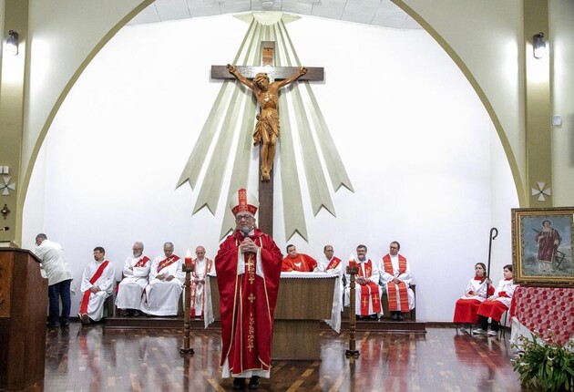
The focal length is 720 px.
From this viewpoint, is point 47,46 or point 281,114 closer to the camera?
point 47,46

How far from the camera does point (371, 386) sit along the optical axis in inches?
222

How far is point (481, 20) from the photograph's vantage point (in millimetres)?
7055

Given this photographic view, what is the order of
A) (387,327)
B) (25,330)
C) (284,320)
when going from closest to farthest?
(25,330)
(284,320)
(387,327)

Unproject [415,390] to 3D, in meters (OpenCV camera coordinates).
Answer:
(0.98, 1.48, 5.46)

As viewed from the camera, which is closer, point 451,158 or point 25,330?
point 25,330

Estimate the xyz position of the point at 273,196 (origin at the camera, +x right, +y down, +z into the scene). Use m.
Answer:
(-0.21, 0.01, 11.13)

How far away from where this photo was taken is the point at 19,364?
5121mm

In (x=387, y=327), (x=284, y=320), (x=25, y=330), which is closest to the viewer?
(x=25, y=330)

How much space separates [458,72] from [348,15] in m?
1.97

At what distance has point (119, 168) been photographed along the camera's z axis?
11297 millimetres

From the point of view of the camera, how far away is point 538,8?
6984mm

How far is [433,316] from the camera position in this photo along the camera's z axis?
11.0 meters

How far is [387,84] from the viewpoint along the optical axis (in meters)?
11.5

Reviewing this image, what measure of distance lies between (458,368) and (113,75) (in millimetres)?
7395

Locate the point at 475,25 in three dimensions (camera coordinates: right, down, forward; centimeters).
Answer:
(185, -167, 705)

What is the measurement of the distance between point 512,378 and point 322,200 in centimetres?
563

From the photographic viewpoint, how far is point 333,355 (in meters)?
7.43

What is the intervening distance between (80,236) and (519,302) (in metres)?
7.26

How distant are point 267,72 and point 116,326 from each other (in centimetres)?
436

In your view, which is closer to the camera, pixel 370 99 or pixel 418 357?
pixel 418 357

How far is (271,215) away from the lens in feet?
35.1

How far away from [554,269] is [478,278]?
14.2 feet
